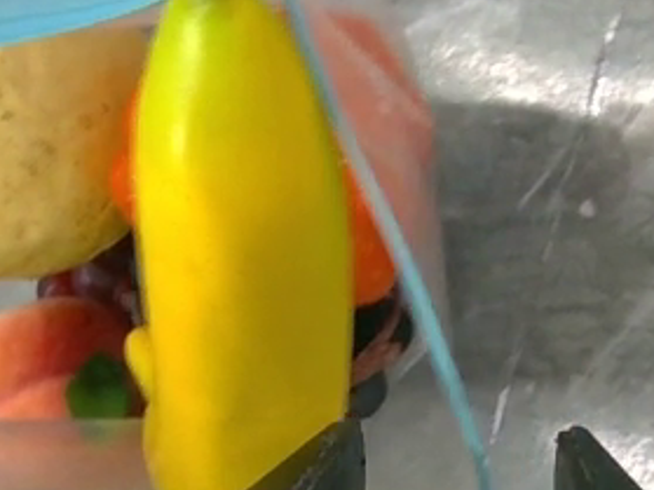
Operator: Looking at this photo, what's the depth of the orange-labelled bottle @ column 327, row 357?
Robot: No orange-labelled bottle in this image.
Operator: distance from the surface at column 334, row 242 to the surface at column 219, row 207?
Robot: 22 mm.
Operator: Quick one: the banana @ column 223, row 245 nearer the lens than the surface at column 491, row 48?
Robot: Yes.
